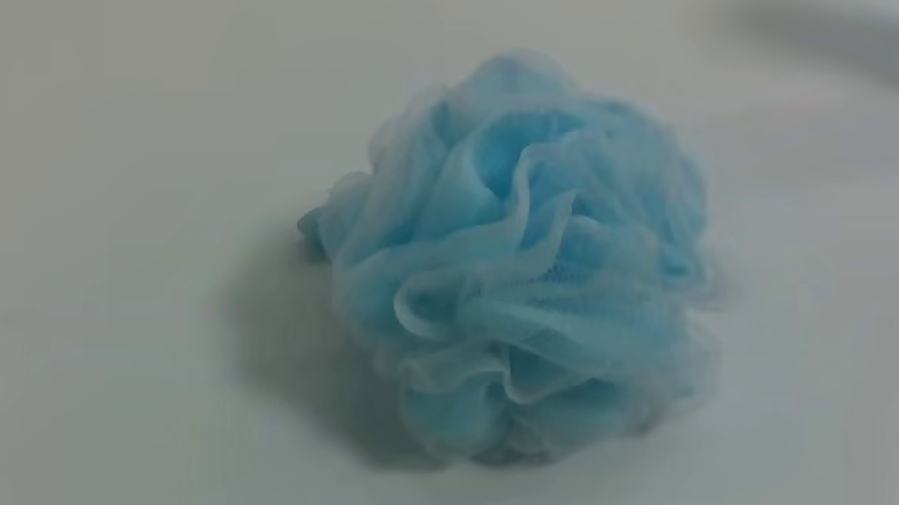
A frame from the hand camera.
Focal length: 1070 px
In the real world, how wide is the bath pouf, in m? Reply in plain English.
0.131 m

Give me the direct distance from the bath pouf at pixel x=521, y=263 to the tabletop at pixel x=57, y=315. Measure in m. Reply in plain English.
Close to 0.213 m.

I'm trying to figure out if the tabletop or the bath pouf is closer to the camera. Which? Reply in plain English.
The bath pouf is nearer the lens.

